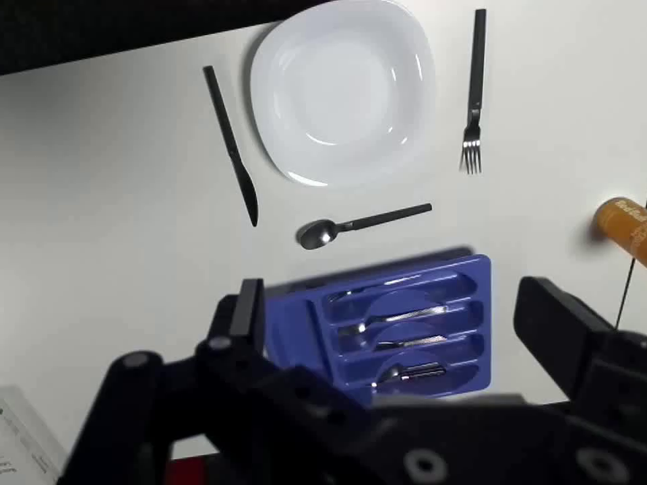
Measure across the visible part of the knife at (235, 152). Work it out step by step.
True size ≈ 21.4 cm
Edge pixels: (206, 66), (258, 221)
Size in pixels = √((258 − 206)² + (221 − 66)²) = 163 px
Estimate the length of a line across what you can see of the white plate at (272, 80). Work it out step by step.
True size ≈ 22.2 cm
Edge pixels: (251, 93), (435, 93)
Size in pixels = 435 − 251 = 184 px
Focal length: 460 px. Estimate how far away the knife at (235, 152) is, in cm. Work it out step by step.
Distance = focal length × true size ÷ size in pixels = 460 × 21.4 ÷ 163 = 60.4 cm
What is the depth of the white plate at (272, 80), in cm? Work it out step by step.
Distance = focal length × true size ÷ size in pixels = 460 × 22.2 ÷ 184 = 55.5 cm
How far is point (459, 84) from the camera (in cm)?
56.7
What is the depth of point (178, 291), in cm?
71.5
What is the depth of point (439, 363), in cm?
80.4
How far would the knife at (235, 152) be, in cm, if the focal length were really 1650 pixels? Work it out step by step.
Distance = focal length × true size ÷ size in pixels = 1650 × 21.4 ÷ 163 = 216.6 cm
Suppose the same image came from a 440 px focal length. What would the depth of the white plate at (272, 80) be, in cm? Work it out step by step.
Distance = focal length × true size ÷ size in pixels = 440 × 22.2 ÷ 184 = 53.1 cm
